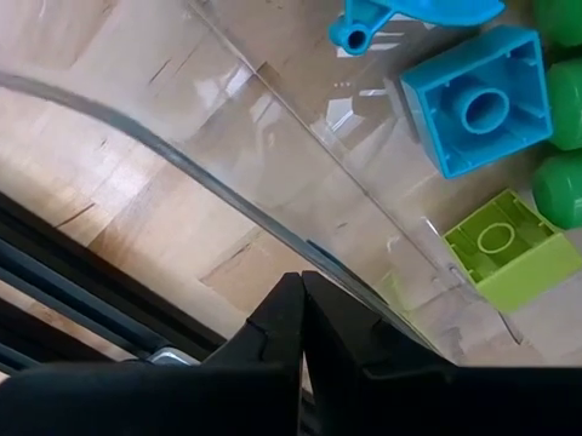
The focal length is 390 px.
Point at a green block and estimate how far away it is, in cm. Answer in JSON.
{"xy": [514, 253], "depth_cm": 14.2}
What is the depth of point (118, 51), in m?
0.123
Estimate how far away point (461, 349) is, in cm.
20.2
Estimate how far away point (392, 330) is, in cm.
7.0
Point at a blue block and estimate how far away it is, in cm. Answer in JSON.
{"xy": [477, 97], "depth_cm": 12.0}
